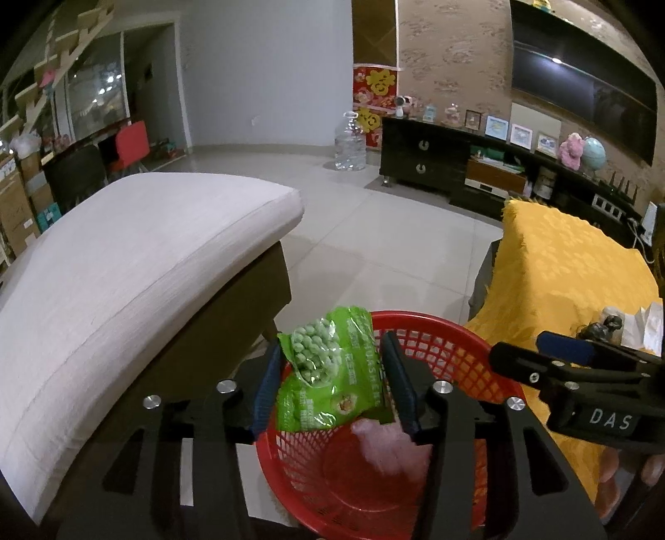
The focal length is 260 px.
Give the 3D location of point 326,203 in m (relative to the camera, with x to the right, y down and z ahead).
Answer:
(-0.034, -0.393, 1.340)

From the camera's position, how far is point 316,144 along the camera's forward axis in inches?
80.84

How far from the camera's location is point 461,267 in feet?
3.009

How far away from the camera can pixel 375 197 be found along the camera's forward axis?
1377 mm

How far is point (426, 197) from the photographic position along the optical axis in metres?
1.384

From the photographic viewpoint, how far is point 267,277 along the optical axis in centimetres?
49.0

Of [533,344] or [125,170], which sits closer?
[533,344]

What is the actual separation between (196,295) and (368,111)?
6.067ft

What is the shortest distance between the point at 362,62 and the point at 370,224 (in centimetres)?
131.7

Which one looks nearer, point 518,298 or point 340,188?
point 518,298

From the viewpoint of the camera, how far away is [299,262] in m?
0.960

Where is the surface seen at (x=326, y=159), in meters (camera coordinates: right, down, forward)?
(-0.051, -0.960, 1.955)

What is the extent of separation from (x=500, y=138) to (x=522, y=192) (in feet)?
1.087

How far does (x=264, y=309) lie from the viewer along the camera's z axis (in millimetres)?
516

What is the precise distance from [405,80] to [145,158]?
3.822 m

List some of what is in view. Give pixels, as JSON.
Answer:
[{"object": "red mesh basket", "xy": [469, 353]}]

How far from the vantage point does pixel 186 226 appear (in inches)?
13.03

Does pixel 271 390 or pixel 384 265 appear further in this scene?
pixel 384 265
